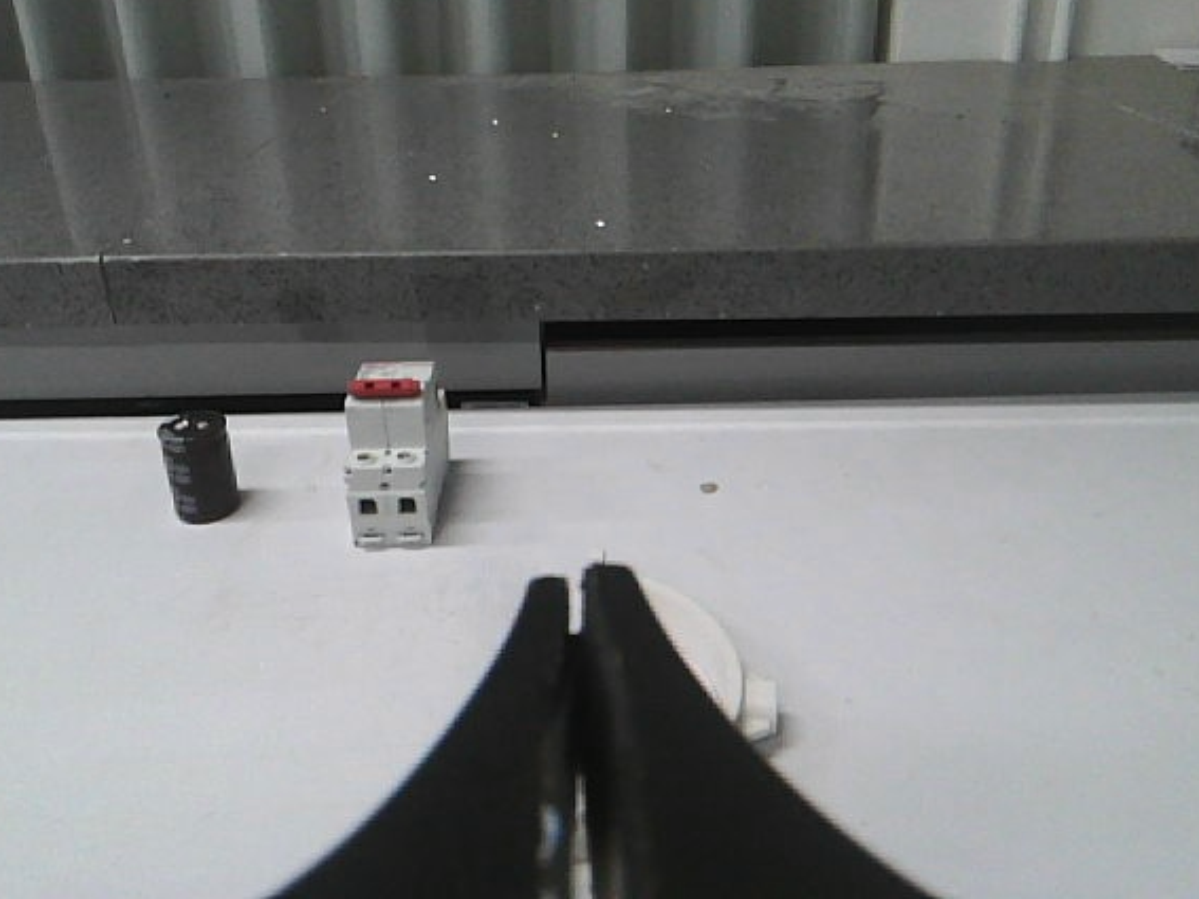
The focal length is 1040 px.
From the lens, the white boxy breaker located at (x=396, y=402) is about 18 inches away.
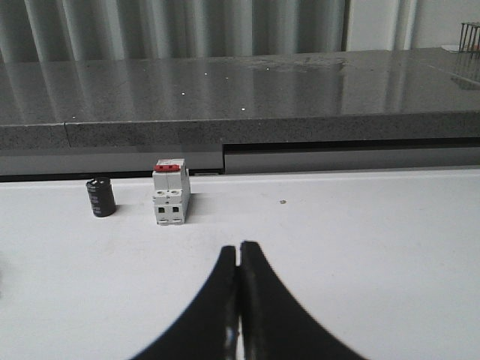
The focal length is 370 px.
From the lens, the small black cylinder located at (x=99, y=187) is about 19 inches away.
